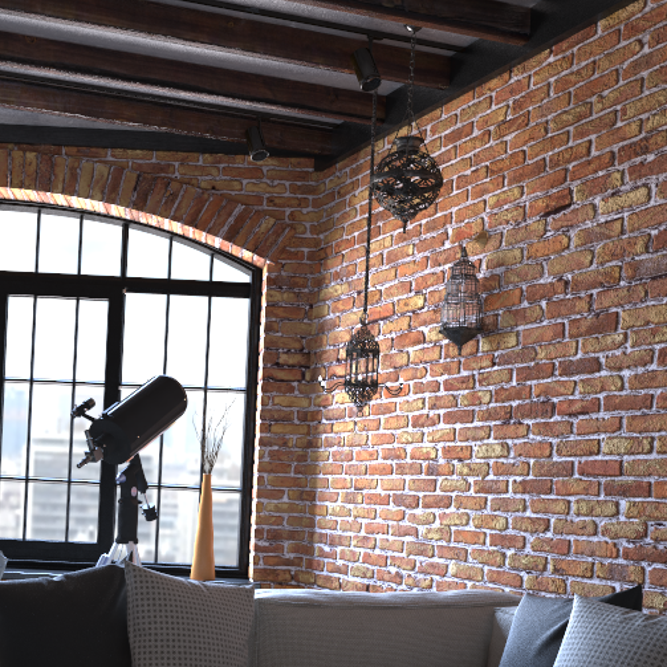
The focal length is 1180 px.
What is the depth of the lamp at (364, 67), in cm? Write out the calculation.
Edges: (369, 36), (368, 92)
Actual span ≈ 21.0 cm
Span in pixels = sqrt((369 - 368)^2 + (92 - 36)^2) = 56 px
Distance from the camera = focal length * actual span / span in pixels = 1180 * 21.0 / 56 = 442.5 cm
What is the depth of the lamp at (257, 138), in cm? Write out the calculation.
Edges: (252, 123), (261, 162)
Actual span ≈ 18.7 cm
Span in pixels = sqrt((261 - 252)^2 + (162 - 123)^2) = 40 px
Distance from the camera = focal length * actual span / span in pixels = 1180 * 18.7 / 40 = 551.6 cm
